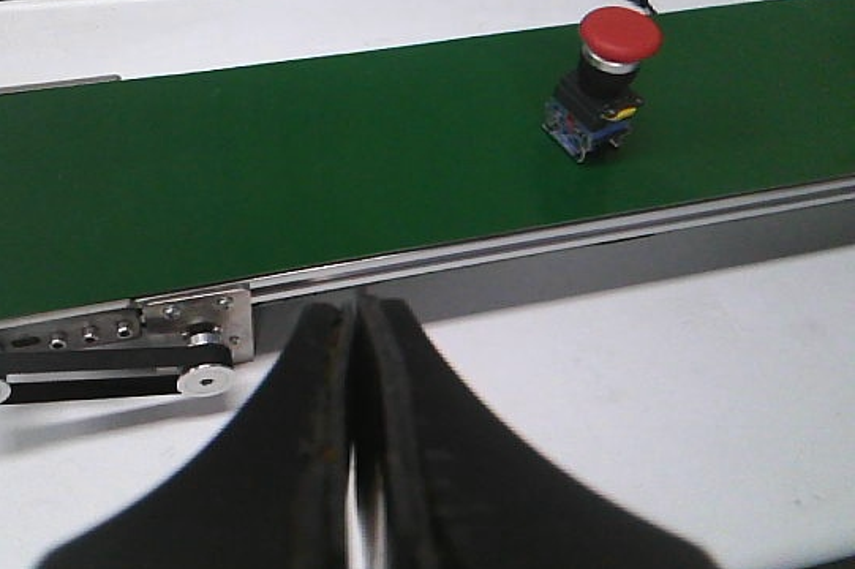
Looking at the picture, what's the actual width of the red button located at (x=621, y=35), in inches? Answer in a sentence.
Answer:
The width across the red button located at (x=621, y=35) works out to 1.4 in.
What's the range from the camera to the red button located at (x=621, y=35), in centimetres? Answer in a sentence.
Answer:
The camera sees the red button located at (x=621, y=35) at a depth of 36.7 cm.
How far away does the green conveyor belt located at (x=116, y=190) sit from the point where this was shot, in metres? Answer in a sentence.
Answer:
The green conveyor belt located at (x=116, y=190) is at a depth of 0.393 m.
